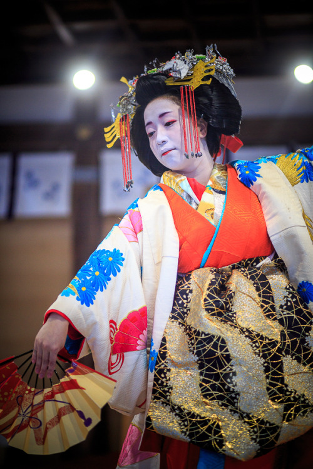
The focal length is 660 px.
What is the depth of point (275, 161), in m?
1.718
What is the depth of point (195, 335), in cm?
146.5
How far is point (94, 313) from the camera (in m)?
1.516
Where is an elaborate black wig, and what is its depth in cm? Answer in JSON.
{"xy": [205, 109], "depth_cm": 178.2}
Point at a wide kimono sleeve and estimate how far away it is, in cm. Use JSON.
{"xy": [112, 311], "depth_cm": 155.1}
